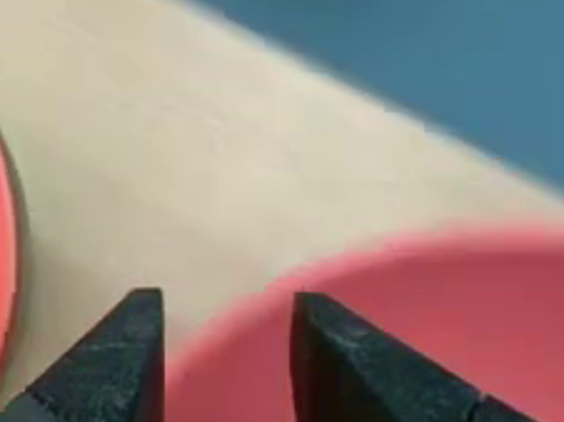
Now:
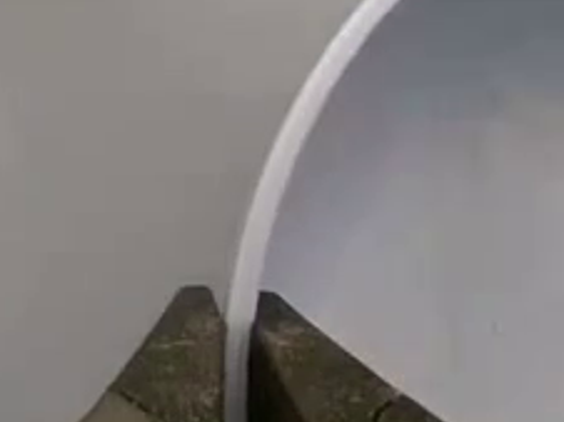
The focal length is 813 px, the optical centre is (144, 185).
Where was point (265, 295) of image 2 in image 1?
on the gripper
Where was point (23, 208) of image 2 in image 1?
out of view
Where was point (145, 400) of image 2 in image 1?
on the gripper
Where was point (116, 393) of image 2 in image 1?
on the gripper
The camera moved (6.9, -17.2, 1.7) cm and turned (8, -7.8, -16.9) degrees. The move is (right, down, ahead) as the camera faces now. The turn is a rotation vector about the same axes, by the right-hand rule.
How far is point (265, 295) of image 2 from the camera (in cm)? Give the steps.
Match in image 1: it moves with the camera, so can't triangulate
Depth: about 10.0 cm
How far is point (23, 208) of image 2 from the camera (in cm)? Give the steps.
Match in image 1: out of view, so can't triangulate
Depth: about 42.1 cm
